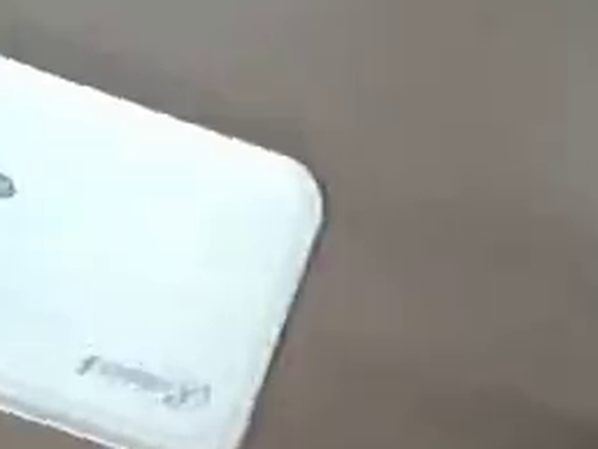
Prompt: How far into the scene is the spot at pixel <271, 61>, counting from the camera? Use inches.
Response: 22.1 in

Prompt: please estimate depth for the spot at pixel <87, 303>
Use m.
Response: 0.585 m

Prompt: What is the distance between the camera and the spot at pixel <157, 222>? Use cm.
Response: 57.5 cm

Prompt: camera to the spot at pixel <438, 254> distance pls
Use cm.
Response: 57.8 cm

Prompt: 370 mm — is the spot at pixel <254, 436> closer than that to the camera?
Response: no

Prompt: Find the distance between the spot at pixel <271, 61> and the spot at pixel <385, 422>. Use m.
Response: 0.245 m

